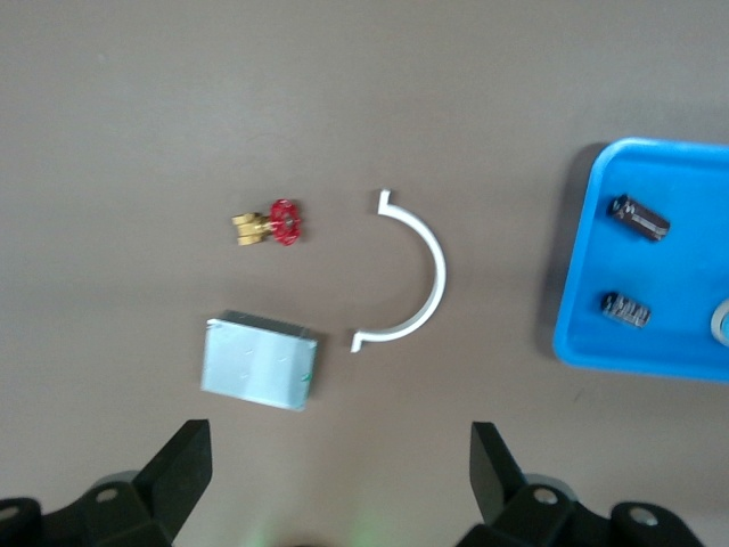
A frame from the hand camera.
how far from the red valve near (285, 219) are the gripper tips right now
a. 17 cm
b. 36 cm
-> b
